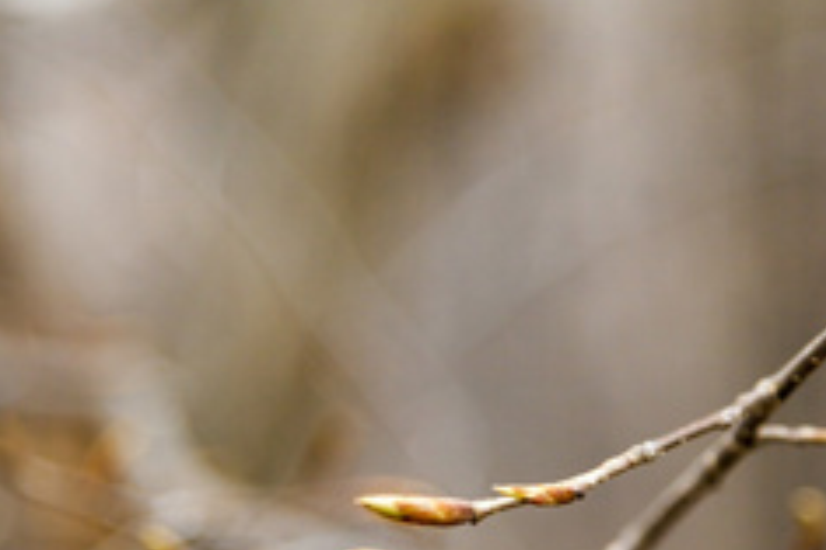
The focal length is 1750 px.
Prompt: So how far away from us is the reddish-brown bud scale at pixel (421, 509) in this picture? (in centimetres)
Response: 21 centimetres

